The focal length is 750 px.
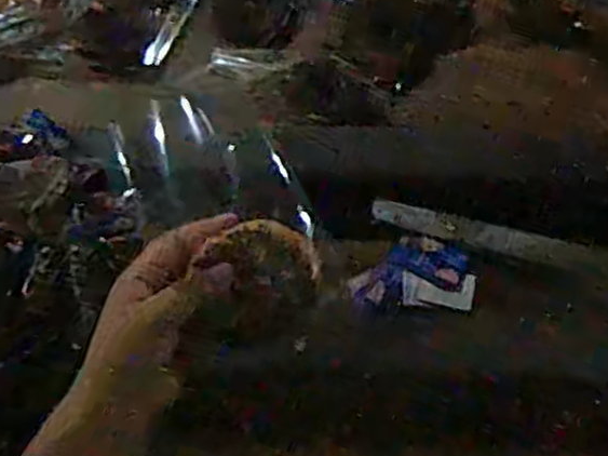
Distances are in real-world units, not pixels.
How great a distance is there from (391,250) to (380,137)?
0.133 metres

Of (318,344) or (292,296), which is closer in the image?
(292,296)

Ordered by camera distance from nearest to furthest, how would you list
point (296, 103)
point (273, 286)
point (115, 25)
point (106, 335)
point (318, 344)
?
point (106, 335)
point (273, 286)
point (318, 344)
point (296, 103)
point (115, 25)

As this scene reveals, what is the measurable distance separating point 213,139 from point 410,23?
0.840 ft

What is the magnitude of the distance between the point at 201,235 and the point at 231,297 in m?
0.048

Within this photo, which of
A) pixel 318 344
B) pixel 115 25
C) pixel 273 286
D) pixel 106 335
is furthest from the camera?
pixel 115 25

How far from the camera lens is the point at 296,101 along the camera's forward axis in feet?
2.610

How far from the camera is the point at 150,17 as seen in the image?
873 millimetres

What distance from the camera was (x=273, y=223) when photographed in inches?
20.66

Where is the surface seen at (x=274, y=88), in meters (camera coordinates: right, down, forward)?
(-0.029, -0.150, 0.811)

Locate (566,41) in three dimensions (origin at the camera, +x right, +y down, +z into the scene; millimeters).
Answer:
(290, -206, 790)

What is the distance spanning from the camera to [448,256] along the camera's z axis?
71.3cm

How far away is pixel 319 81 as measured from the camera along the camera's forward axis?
2.647 feet

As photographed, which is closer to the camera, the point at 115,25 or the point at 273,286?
the point at 273,286

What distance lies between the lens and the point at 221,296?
1.694ft

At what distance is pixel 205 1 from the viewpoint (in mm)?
871

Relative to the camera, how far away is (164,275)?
19.75 inches

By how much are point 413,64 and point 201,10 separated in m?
0.248

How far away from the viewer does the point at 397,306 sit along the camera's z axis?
0.707m

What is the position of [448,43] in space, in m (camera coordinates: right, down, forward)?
(0.164, -0.208, 0.823)

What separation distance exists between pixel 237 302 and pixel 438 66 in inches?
16.51

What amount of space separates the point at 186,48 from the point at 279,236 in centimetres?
39.6

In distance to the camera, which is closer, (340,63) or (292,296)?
(292,296)
